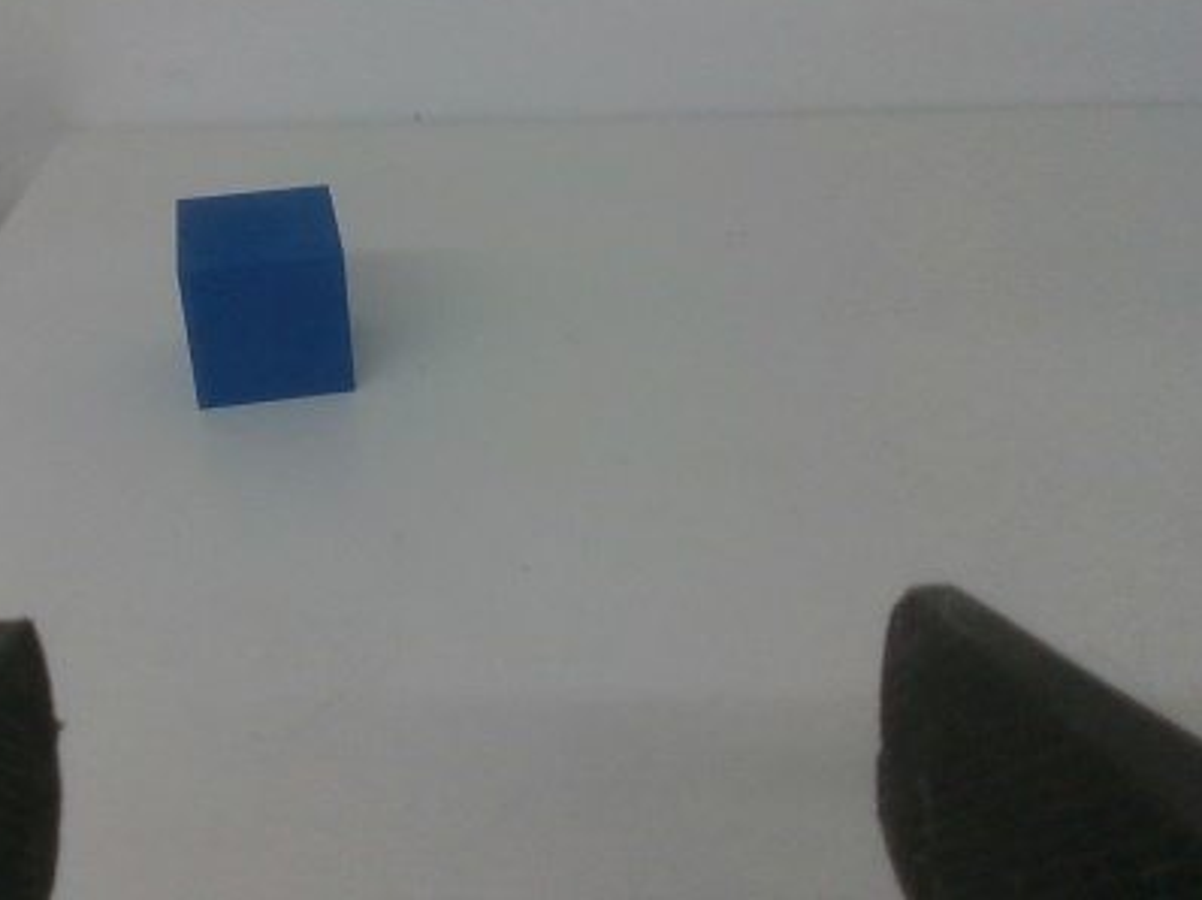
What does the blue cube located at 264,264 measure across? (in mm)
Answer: roughly 52 millimeters
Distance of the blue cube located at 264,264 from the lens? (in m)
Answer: 0.421 meters.
